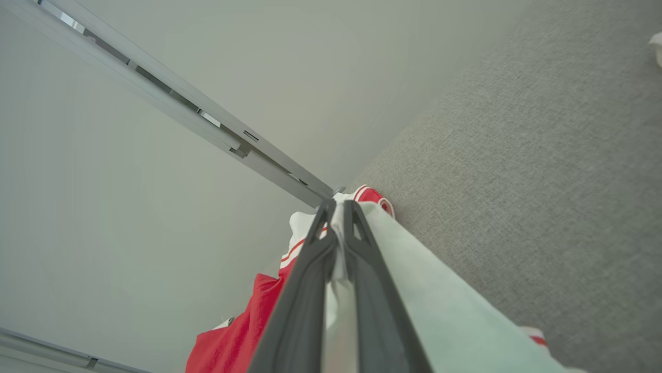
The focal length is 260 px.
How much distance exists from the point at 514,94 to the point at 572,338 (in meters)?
0.174

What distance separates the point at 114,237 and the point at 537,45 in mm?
891

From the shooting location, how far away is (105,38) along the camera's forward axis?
0.456 meters

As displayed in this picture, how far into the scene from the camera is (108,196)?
59.5cm

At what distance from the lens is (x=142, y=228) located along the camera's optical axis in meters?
0.644

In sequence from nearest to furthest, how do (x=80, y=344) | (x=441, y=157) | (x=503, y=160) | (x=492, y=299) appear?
(x=492, y=299), (x=503, y=160), (x=441, y=157), (x=80, y=344)

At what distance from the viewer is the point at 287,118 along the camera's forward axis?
566mm

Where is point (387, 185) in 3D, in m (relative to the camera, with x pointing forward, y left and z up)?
(0.263, -0.060, -0.001)

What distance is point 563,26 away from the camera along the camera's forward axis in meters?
0.202

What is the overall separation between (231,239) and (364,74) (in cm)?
53.6

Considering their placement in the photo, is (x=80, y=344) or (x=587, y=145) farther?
(x=80, y=344)

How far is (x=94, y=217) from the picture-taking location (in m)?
0.614

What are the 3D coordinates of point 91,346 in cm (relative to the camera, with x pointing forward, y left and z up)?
(81.8, 80.7, -54.7)

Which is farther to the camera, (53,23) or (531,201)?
(53,23)

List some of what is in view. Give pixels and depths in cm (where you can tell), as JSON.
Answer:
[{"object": "grey rail", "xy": [170, 94], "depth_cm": 52.3}, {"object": "white fabric", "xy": [439, 300]}]

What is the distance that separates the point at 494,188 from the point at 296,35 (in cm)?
47.3

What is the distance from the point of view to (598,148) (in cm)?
12.9

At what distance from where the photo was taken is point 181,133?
55.4 centimetres
